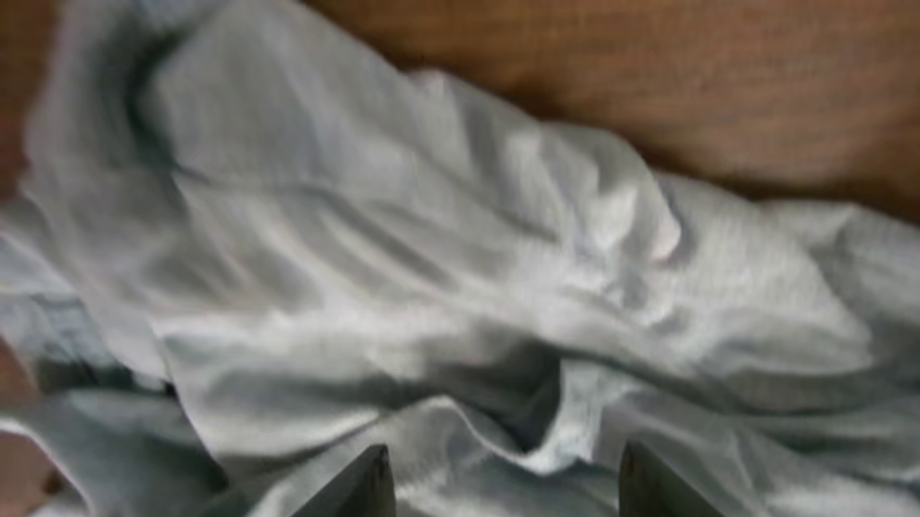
To reach the light garment @ [398, 268], how far do I go left or right, up or down, forward or back, in cm? Just the number. Use signs: + is right and down and forward. Answer: -2.5, -2.4, +3.8
